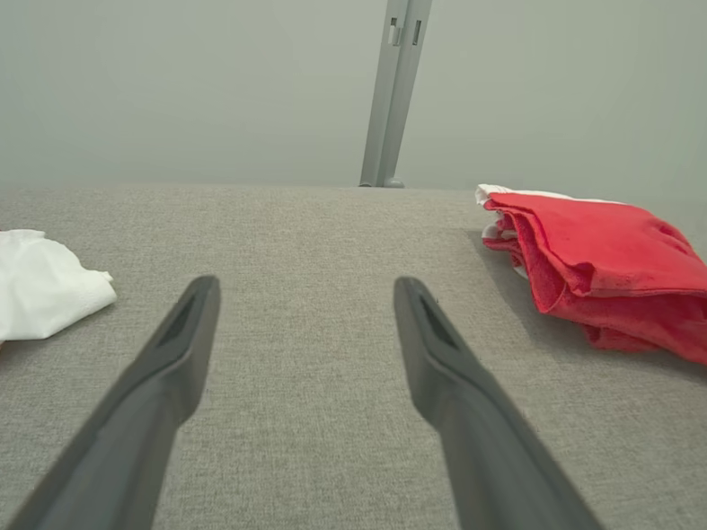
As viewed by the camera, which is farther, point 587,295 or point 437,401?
point 587,295

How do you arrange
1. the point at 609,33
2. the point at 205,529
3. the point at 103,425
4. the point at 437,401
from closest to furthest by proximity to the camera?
the point at 103,425, the point at 437,401, the point at 205,529, the point at 609,33

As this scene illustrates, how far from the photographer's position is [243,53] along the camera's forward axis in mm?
639

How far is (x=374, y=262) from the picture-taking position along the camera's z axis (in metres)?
0.328

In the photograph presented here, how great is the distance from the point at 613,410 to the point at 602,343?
0.044 metres

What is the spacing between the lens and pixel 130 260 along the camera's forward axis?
0.287m

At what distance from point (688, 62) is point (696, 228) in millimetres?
520

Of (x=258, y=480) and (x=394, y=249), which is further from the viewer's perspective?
(x=394, y=249)

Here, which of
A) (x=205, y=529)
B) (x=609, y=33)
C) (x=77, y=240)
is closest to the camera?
(x=205, y=529)

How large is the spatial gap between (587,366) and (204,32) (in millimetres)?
628

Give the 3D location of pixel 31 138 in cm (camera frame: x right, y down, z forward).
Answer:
(-50.4, -20.1, 62.2)

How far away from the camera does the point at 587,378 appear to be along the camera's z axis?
0.863 ft

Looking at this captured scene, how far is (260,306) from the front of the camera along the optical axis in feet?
0.876

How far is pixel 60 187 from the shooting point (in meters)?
0.383

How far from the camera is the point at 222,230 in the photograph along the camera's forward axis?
1.108 ft

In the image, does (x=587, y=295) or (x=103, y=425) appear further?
(x=587, y=295)

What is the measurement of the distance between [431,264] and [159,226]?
8.36 inches

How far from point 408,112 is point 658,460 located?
645 mm

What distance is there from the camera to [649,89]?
838mm

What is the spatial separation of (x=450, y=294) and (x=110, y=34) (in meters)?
0.602

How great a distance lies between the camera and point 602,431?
235 millimetres

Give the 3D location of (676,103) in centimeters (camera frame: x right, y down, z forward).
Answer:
(58.7, -29.5, 86.7)

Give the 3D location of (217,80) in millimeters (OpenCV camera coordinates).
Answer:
(-207, -284, 650)
